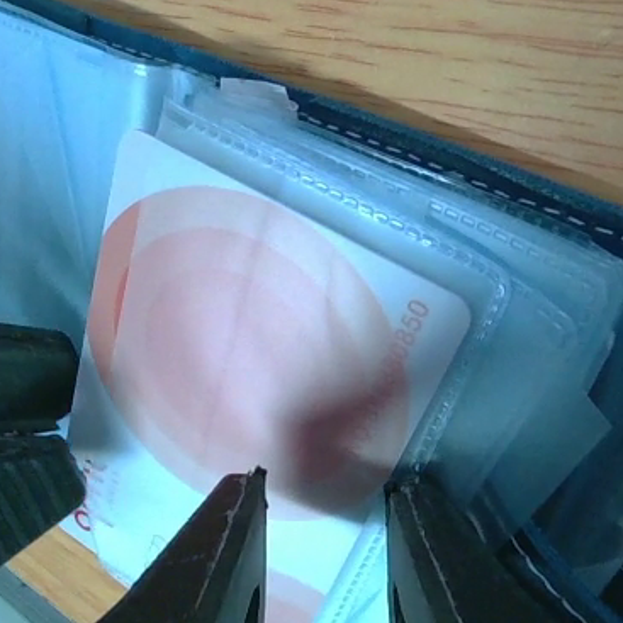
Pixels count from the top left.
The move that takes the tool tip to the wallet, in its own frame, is 2.1 inches left, 2.0 inches up and 1.8 inches forward.
